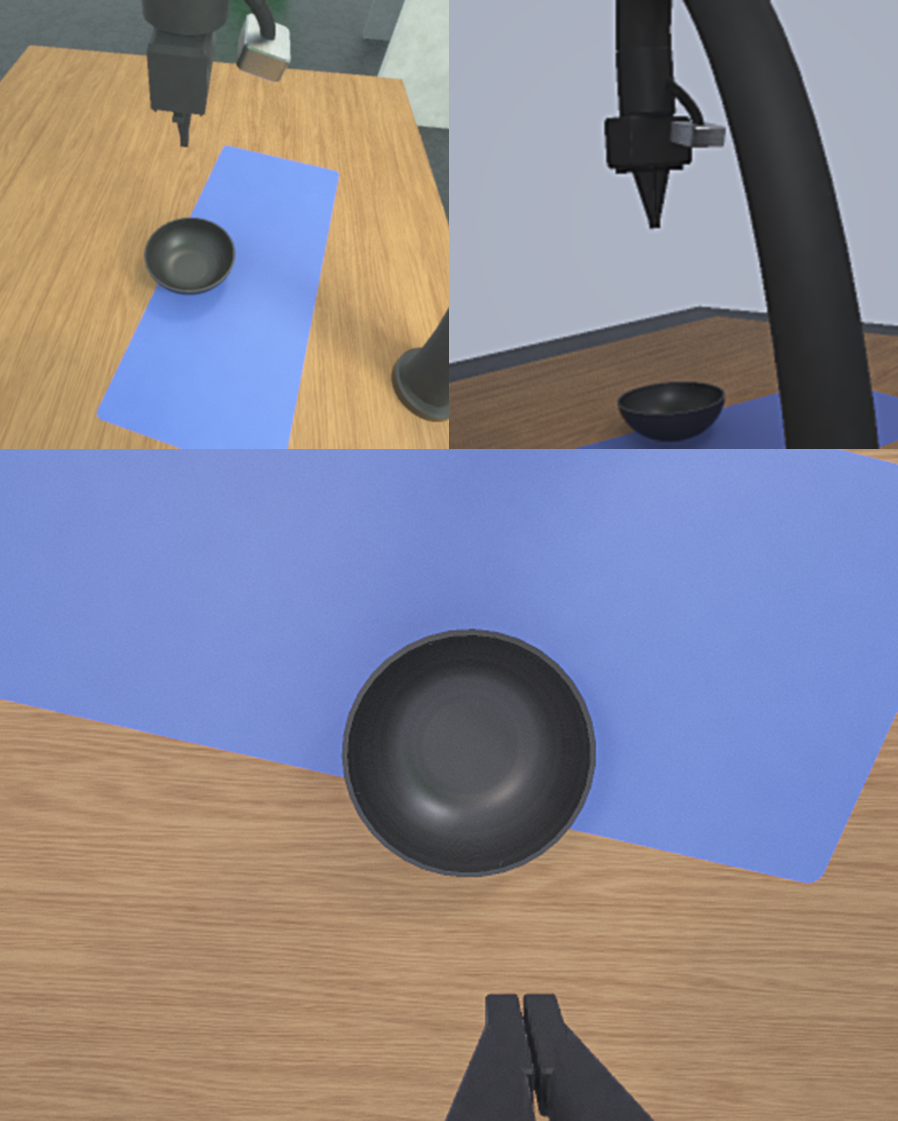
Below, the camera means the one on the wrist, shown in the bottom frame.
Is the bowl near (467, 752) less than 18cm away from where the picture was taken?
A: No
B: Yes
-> A
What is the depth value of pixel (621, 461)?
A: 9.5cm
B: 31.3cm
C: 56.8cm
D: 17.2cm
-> B
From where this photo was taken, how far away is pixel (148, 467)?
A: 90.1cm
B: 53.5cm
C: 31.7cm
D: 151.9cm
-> C
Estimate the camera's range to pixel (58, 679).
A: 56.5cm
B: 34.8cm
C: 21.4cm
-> B
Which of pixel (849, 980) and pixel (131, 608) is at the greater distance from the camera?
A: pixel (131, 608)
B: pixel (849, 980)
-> B
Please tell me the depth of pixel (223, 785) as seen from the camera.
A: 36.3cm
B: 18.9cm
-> A
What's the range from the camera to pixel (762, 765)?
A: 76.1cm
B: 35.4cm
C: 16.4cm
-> B
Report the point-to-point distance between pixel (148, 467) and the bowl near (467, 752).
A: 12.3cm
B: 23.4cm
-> B
